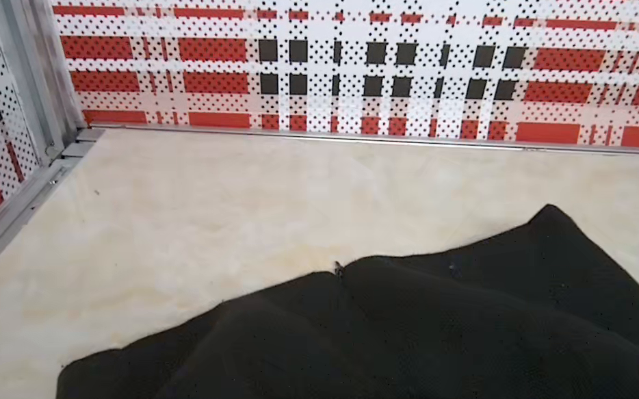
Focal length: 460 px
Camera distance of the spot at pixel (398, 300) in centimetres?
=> 26.9
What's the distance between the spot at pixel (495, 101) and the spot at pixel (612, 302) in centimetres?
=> 28.8
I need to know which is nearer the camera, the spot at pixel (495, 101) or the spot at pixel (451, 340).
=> spot at pixel (451, 340)
